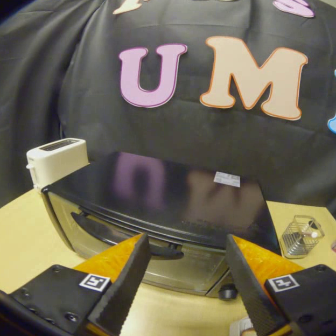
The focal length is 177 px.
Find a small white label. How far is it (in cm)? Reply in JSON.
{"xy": [226, 178], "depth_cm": 33.2}
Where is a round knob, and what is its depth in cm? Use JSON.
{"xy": [228, 291], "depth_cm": 20.1}
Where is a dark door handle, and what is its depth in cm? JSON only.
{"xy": [97, 231], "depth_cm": 16.9}
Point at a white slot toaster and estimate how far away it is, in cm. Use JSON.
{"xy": [56, 160], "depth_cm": 45.7}
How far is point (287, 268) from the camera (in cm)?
7.9
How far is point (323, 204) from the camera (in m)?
0.607
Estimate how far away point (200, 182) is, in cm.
30.5
